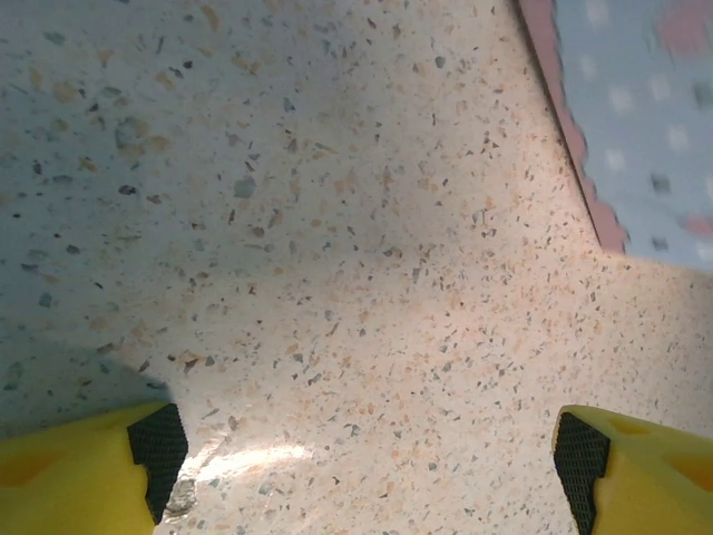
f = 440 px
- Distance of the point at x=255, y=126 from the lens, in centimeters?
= 9.1
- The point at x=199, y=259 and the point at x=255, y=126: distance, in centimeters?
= 3.0
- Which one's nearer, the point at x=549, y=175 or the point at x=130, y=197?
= point at x=130, y=197
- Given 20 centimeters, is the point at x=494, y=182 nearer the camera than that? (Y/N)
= Y.
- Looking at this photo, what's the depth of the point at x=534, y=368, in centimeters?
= 16.6
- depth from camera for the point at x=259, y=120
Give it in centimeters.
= 9.1
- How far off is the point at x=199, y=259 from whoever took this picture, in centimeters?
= 9.0
